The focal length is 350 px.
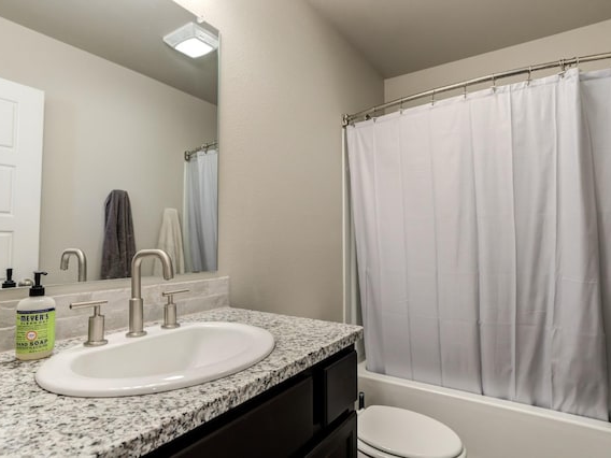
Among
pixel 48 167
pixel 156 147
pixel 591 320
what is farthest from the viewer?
pixel 591 320

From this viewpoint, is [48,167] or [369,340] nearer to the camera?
[48,167]

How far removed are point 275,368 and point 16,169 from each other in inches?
28.9

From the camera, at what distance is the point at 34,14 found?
827mm

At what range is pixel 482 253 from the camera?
1.68m

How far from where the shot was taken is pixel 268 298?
146cm

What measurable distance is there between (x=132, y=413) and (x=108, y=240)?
601mm

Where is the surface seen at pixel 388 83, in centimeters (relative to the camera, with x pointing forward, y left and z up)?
(278, -66, 116)

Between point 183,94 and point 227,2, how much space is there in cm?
46

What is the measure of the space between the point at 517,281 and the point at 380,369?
34.0 inches

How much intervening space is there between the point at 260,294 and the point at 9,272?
2.75 ft

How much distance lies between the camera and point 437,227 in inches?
71.0

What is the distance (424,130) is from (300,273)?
1.00 metres

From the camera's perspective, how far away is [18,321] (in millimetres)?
673

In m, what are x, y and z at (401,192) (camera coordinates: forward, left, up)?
(1.91, -0.53, 0.20)

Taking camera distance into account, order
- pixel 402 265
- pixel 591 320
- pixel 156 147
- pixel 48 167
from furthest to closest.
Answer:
pixel 402 265 → pixel 591 320 → pixel 156 147 → pixel 48 167

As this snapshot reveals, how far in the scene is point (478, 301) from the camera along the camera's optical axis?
171 centimetres

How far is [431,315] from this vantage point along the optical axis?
1823 millimetres

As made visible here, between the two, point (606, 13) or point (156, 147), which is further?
point (606, 13)

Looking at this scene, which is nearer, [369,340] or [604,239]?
[604,239]

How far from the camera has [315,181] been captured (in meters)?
1.85

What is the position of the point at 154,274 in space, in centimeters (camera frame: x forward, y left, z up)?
(106, 47, -14)

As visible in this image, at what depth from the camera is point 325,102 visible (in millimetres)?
1959
